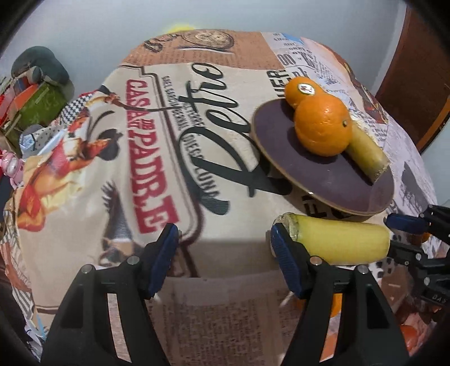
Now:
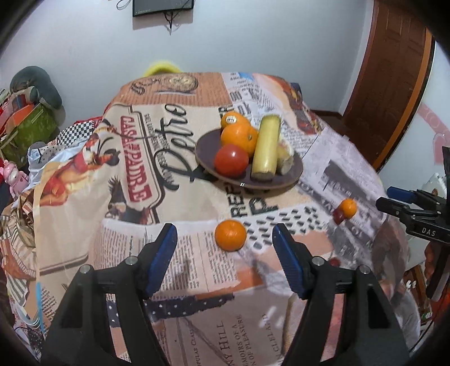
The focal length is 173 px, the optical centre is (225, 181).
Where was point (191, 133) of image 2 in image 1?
[236, 103]
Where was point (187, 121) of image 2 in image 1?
[226, 85]
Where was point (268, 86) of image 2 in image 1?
[322, 53]
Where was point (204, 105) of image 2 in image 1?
[247, 67]
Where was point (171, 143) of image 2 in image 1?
[206, 117]
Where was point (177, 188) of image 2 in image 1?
[227, 208]
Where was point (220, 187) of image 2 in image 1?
[297, 206]
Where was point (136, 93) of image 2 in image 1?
[150, 50]
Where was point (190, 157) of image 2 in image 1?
[242, 144]
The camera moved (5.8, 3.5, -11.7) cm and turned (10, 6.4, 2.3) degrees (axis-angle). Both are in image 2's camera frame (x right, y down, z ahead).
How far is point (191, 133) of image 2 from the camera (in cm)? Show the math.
In image 1: (236, 103)
Lens distortion: too large to triangulate
Depth ≈ 36.3 cm
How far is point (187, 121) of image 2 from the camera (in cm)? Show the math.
In image 1: (226, 85)
Lens distortion: too large to triangulate
Depth ≈ 38.8 cm
